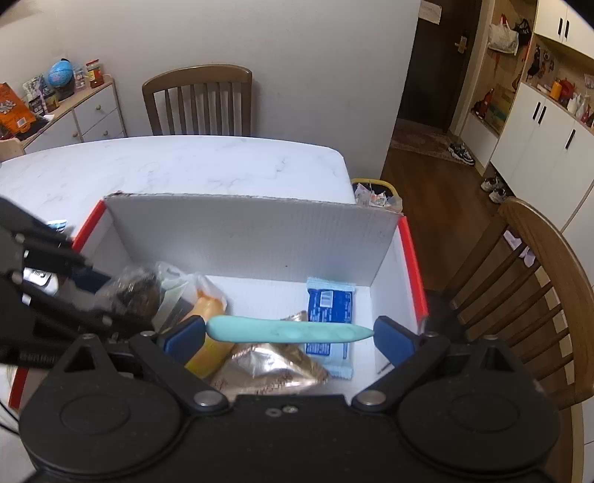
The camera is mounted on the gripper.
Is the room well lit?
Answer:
Yes, the room is evenly and fairly brightly lit.
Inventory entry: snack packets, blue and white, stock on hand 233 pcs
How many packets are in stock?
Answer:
233 pcs
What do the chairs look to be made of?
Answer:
Brown wood
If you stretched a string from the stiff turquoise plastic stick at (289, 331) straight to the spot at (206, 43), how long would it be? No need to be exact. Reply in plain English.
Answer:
The actual distance between the stiff turquoise plastic stick at (289, 331) and the spot at (206, 43) is close to 107 cm.
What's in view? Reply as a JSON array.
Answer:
["turquoise stick", "black gripper", "open box", "blue and white packet", "shiny metallic pouch", "table", "chairs", "cabinets", "door", "shoes", "globe"]
